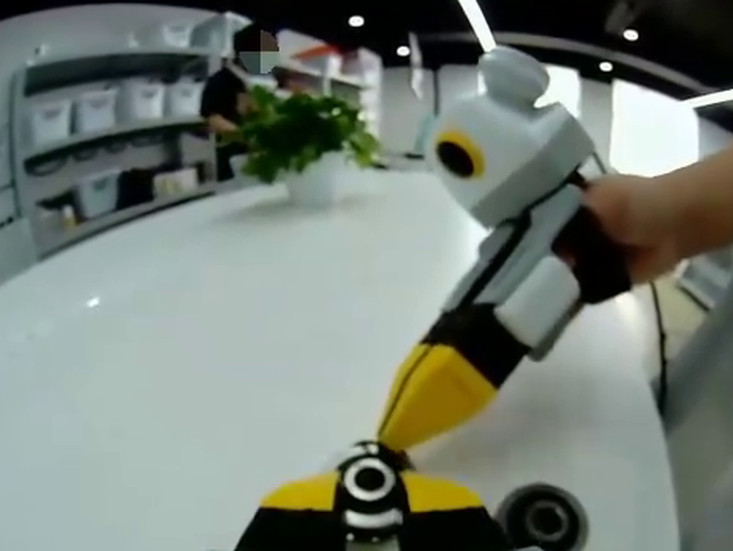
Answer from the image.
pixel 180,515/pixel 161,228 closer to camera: pixel 180,515
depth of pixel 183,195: 201.5 cm
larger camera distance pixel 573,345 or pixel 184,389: pixel 573,345
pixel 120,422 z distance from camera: 15.3 cm
